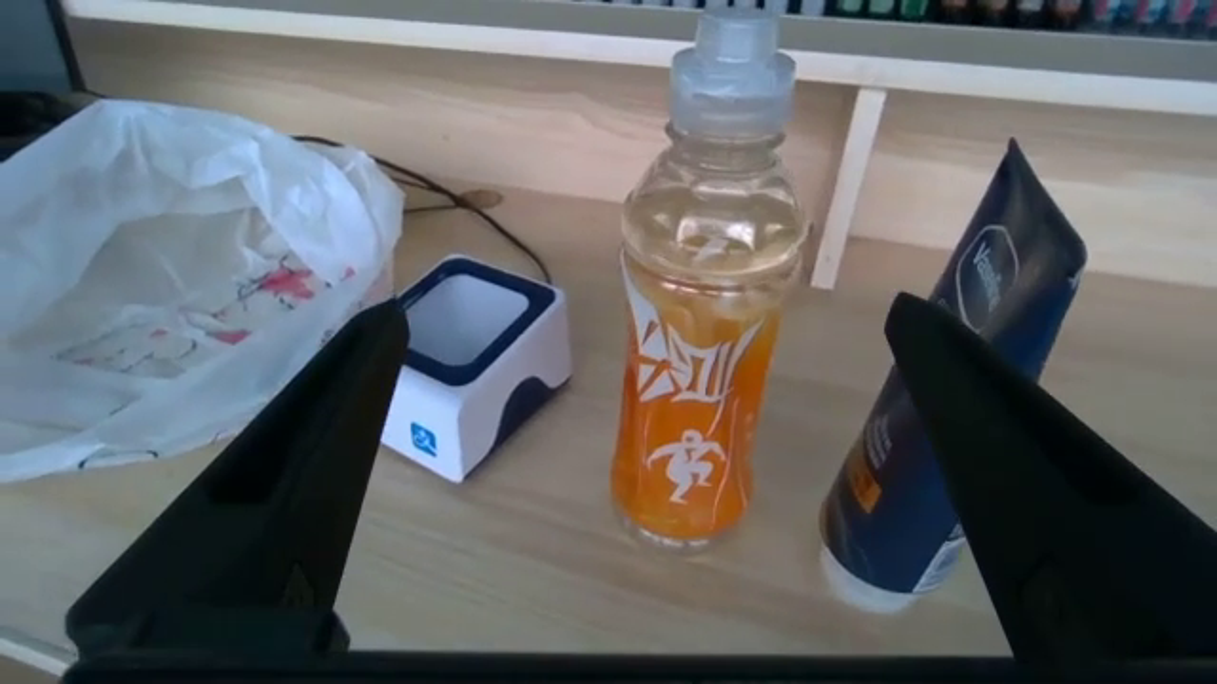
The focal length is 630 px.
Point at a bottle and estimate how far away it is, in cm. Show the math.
Pixel: (712, 221)
Edge pixels: (621, 259), (784, 294)
Span in the image = √((784 - 621)² + (294 - 259)²) = 167 px
Actual span ≈ 5.8 cm
Depth = focal length × actual span / span in the image = 630 × 5.8 / 167 = 21.9 cm
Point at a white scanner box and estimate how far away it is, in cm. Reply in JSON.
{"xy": [483, 373], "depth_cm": 32.0}
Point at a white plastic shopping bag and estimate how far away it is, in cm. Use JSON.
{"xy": [200, 234], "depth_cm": 52.6}
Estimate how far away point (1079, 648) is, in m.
0.073
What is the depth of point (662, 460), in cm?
26.5
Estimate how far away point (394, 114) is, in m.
0.646
